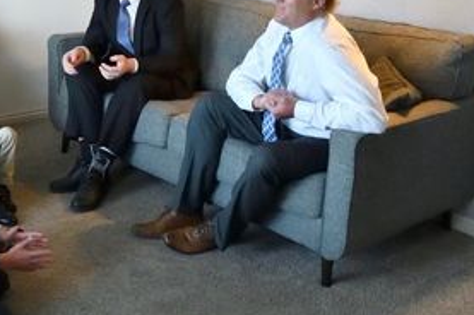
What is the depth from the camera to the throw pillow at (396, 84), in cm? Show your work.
Edge pixels: (383, 56), (404, 111)
Real size across the view ≈ 22.4 cm
Size in pixels = √((404 - 383)² + (111 - 56)²) = 59 px
Focal length ≈ 850 px
Distance from the camera = focal length × real size / size in pixels = 850 × 22.4 / 59 = 322.7 cm
